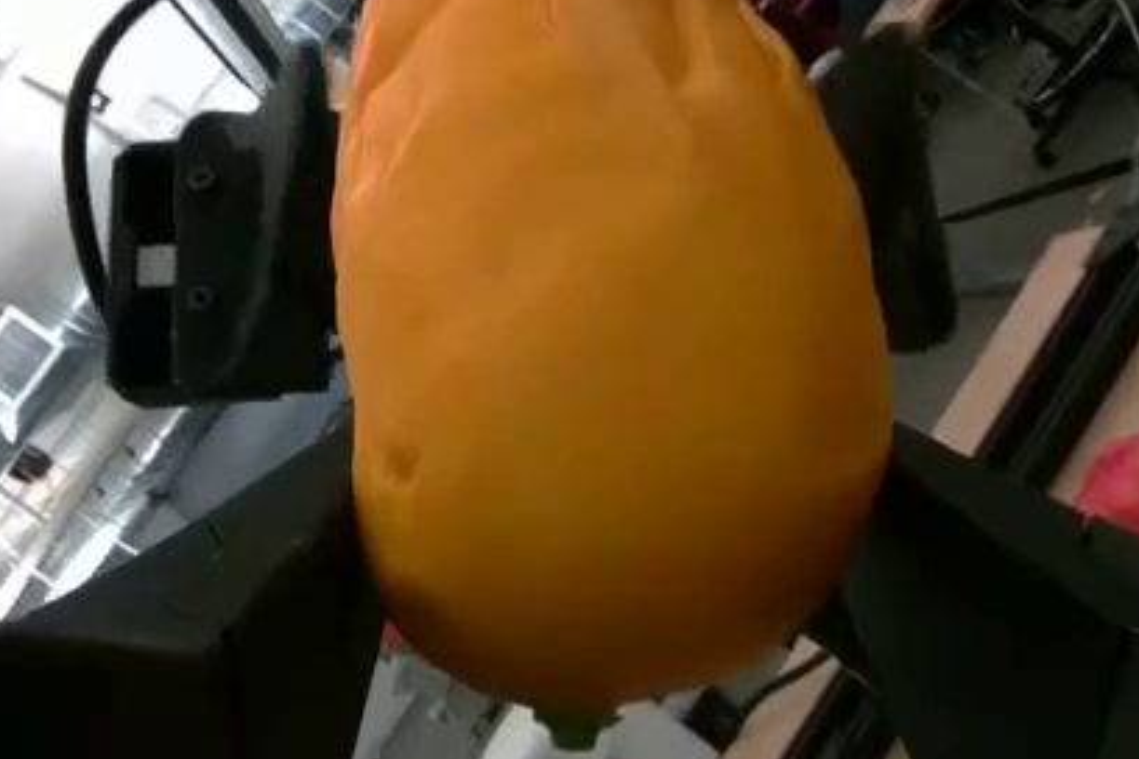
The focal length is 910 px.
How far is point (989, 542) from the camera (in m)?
0.07
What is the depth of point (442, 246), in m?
0.08
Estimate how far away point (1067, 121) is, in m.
3.12
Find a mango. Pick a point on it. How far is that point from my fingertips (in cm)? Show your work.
Where the fingertips would meet: at (604, 438), depth ~ 10.9 cm
Mango: at (604, 280), depth ~ 7.3 cm
Ahead = object depth - fingertip depth = 7.3 - 10.9 = -3.6 cm
Right of the fingertips ~ -0.4 cm
Down from the fingertips ~ -1.9 cm
Total distance = sqrt(ahead**2 + right**2 + down**2) = sqrt((-3.6)**2 + (-0.4)**2 + (-1.9)**2) = 4.1 cm
